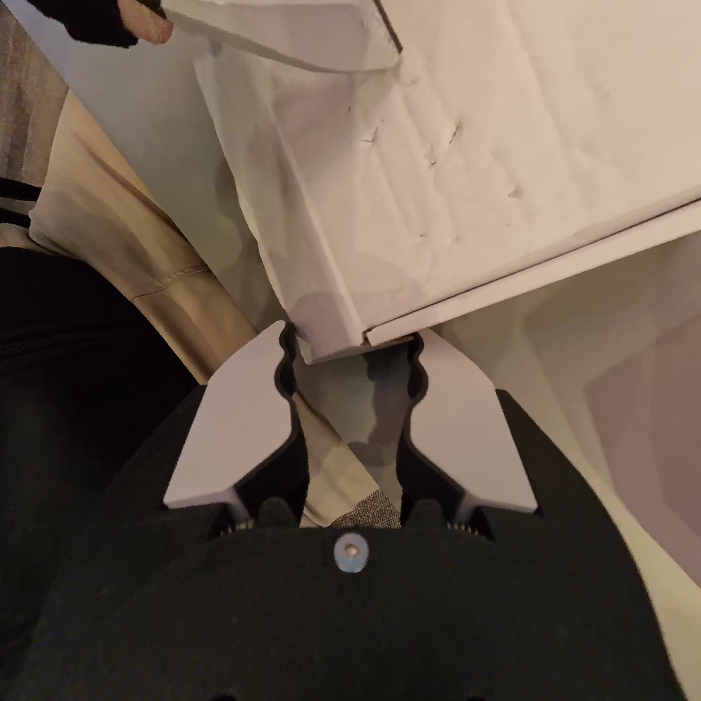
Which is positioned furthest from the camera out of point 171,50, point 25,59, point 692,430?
point 25,59

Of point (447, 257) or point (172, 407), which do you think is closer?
point (447, 257)

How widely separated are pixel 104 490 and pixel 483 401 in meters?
0.18

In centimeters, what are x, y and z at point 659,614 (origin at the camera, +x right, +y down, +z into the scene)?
(13.3, 11.3, 12.6)

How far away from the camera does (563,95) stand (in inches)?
2.71

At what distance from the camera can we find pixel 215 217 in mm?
186

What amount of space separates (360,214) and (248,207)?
64 mm

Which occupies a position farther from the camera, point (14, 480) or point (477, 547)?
point (14, 480)

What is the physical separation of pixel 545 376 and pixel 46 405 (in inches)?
9.46

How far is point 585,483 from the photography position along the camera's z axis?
6.5 cm

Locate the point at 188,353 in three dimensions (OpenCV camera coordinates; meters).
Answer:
(-0.118, 0.003, 0.215)

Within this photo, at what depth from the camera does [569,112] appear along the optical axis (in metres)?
0.07

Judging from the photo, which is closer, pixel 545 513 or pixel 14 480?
pixel 545 513

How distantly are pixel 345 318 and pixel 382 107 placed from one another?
0.06 metres

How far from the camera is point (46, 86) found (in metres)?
1.28

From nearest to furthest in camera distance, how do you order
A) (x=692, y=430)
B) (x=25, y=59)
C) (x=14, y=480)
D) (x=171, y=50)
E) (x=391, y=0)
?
(x=391, y=0)
(x=692, y=430)
(x=14, y=480)
(x=171, y=50)
(x=25, y=59)

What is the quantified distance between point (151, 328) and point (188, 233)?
7.5 centimetres

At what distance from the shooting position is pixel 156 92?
186 millimetres

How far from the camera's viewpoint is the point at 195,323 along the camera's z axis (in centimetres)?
22.8

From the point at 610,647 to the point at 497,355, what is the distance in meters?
0.10

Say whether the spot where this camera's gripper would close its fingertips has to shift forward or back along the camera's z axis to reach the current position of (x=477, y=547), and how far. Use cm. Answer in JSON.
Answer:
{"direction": "back", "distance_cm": 9.3}

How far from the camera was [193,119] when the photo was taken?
178 mm

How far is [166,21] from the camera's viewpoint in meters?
0.07

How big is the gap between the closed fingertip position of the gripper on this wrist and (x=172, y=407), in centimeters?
14.1

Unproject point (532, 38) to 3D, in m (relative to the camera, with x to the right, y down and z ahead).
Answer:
(0.043, -0.073, 0.069)

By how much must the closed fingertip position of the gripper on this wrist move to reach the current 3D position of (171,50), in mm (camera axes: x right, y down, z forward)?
(-107, -168, 31)

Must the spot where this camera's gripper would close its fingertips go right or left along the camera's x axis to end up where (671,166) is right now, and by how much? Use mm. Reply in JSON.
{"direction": "right", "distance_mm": 69}
